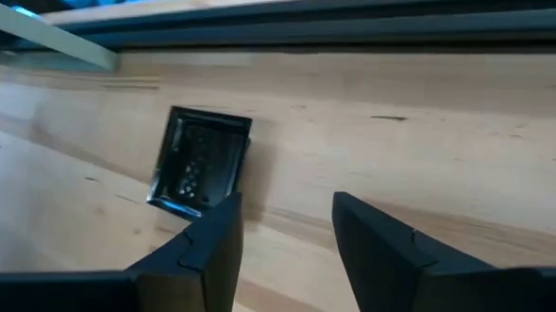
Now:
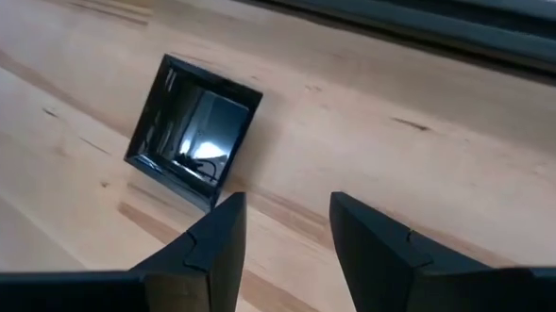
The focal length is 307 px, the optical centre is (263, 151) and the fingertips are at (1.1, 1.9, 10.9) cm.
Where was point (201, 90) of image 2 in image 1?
[205, 129]
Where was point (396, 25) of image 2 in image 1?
[357, 36]
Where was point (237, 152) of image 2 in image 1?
[241, 174]
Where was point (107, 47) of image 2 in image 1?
[129, 114]
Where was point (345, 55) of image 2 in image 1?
[323, 73]
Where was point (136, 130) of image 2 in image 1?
[154, 175]
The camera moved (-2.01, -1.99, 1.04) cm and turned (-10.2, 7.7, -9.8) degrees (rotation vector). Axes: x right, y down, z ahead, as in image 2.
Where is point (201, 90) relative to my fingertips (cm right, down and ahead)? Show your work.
Same point in image 1: (205, 129)
Lens distortion: small
With the camera's turn undone = (205, 129) rotated by (10.2, -7.7, 9.8) degrees = (168, 57)
Parallax in x = 168 - 201 = -33 px
Pixels from centre = 168 - 263 = -95 px
Depth = (focal length * move right - pixels from centre * move ahead) / parallax = (307 * (-2.01) - (-95) * 1.04) / (-33) = (-617.07 - (-98.8)) / (-33) = -518.27 / (-33) = 15.7 cm
Right of the camera = (x - centre x) * depth / focal length = (201 - 263) * 15.7 / 307 = -3.2 cm
Down from the camera = (y - centre y) * depth / focal length = (90 - 151) * 15.7 / 307 = -3.1 cm
From the fingertips = (right, down, depth) - fingertips = (-3.2, -3.1, 15.7) - (1.1, 1.9, 10.9) = (-4.3, -5.0, 4.8) cm
Between the fingers? no
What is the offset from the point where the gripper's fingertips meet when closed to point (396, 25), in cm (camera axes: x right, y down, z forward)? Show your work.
Same point in image 1: (357, 36)
Lens distortion: small
With the camera's turn undone = (357, 36) rotated by (10.2, -7.7, 9.8) degrees = (343, -10)
Parallax in x = 343 - 396 = -53 px
Pixels from centre = 343 - 263 = 80 px
Depth = (focal length * move right - pixels from centre * move ahead) / parallax = (307 * (-2.01) - 80 * 1.04) / (-53) = (-617.07 - 83.2) / (-53) = -700.27 / (-53) = 13.2 cm
Right of the camera = (x - centre x) * depth / focal length = (396 - 263) * 13.2 / 307 = 5.7 cm
Down from the camera = (y - centre y) * depth / focal length = (25 - 151) * 13.2 / 307 = -5.4 cm
From the fingertips = (right, down, depth) - fingertips = (5.7, -5.4, 13.2) - (1.1, 1.9, 10.9) = (4.6, -7.3, 2.3) cm
Between the fingers? no
